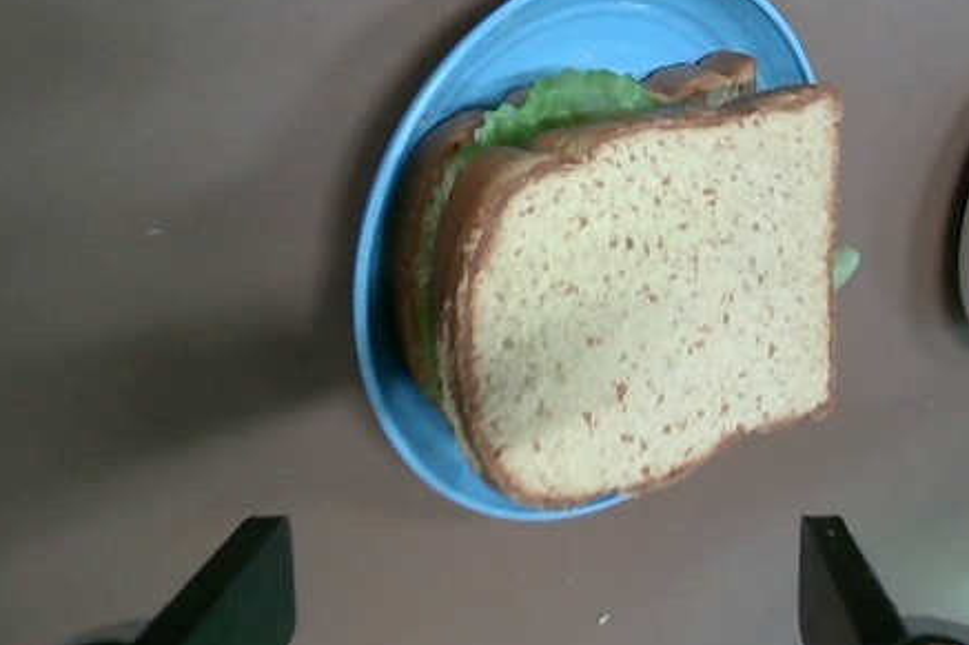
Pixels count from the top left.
[request] Estimate how much forward motion is left before the fingertips come level with the slice seen at column 633, row 271. Use meters. A rough figure will do. Tell me briefly.
[reply] Approximately 0.08 metres.
[request] In this wrist-cam shot, is the slice seen at column 633, row 271 on the left or the right side of the fingers? Tell me briefly.
[reply] Right, judging by the image.
[request] how about the slice seen at column 633, row 271, up or down from the tool axis in the gripper cam? Answer in a sentence.
[reply] Head up to aim at the slice seen at column 633, row 271.
